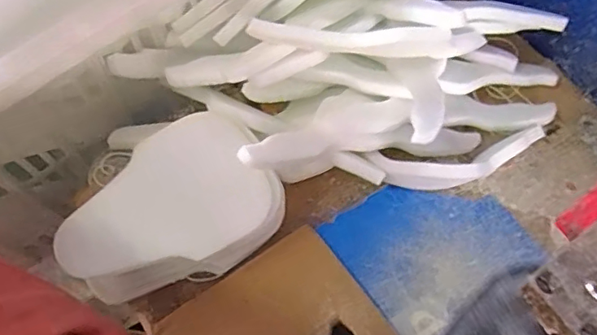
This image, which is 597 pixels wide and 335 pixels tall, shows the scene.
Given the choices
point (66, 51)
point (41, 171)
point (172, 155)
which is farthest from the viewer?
point (41, 171)

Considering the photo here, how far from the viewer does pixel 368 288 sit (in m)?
0.479

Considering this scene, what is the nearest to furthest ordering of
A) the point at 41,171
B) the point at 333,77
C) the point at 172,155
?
the point at 172,155
the point at 333,77
the point at 41,171

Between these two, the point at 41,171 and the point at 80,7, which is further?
the point at 41,171

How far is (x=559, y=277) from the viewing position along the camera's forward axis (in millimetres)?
210

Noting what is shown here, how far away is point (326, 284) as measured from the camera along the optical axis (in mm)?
470

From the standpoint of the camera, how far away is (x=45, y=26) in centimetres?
42.4

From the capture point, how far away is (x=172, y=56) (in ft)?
1.728

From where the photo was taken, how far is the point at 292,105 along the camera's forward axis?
541 millimetres

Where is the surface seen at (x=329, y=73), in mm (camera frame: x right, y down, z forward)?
(28, -85, 506)

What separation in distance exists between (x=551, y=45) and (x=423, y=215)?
23.4 centimetres

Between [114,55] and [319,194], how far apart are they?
22.2 cm

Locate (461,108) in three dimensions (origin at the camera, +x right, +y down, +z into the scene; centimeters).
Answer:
(16.0, -5.8, 54.9)

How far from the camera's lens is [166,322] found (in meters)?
0.451

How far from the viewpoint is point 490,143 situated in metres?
0.547

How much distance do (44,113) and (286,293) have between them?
0.896ft

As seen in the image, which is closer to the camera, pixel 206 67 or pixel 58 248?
pixel 58 248

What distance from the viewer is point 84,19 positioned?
421 mm

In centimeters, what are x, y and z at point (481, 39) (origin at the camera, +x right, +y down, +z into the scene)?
(17.9, -12.5, 54.9)

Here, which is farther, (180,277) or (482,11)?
(482,11)

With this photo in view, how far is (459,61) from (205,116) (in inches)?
10.29

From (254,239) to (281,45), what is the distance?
16.7 cm

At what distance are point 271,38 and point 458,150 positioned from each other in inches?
8.28
